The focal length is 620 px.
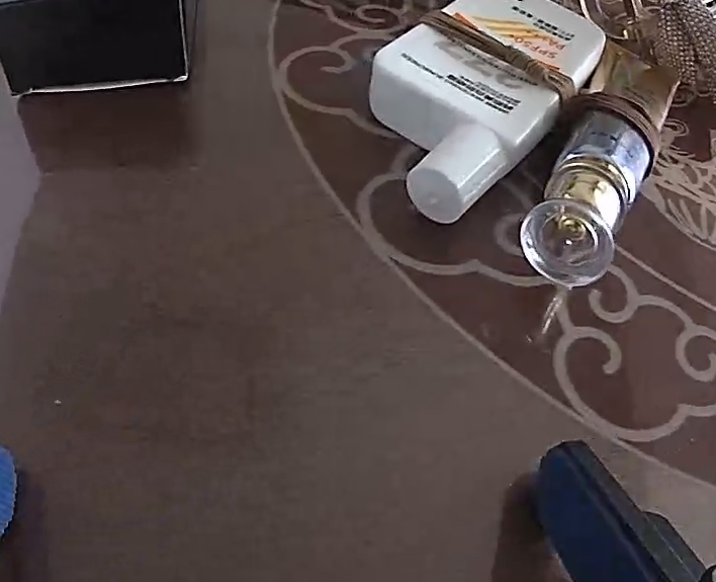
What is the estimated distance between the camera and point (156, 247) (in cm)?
14.4

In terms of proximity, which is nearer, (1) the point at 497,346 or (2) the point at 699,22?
(1) the point at 497,346

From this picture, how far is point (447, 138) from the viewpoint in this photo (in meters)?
0.154

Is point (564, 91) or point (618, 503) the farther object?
point (564, 91)

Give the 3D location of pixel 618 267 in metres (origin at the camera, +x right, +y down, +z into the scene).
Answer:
(0.071, -0.006, 0.158)

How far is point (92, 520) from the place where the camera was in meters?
0.106

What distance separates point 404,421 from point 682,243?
0.338 ft

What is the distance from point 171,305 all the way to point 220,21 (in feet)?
0.389

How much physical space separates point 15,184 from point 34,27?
4.7cm

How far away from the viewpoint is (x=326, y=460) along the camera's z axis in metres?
0.120

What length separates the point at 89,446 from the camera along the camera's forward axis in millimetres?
115

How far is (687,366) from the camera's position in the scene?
0.143 m

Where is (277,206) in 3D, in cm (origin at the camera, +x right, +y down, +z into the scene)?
(-2.0, -2.1, 15.5)

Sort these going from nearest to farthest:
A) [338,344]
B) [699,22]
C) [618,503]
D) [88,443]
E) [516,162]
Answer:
1. [618,503]
2. [88,443]
3. [338,344]
4. [516,162]
5. [699,22]

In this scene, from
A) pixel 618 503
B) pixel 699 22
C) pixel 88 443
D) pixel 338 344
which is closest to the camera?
pixel 618 503

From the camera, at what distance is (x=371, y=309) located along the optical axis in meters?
0.142

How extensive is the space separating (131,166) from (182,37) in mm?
41

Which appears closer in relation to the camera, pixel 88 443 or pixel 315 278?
pixel 88 443

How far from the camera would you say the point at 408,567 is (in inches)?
4.34

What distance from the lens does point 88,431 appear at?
0.116 metres

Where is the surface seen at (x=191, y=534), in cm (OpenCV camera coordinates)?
(-3.0, 4.6, 10.8)

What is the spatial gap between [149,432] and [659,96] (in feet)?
0.616

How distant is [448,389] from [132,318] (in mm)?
71
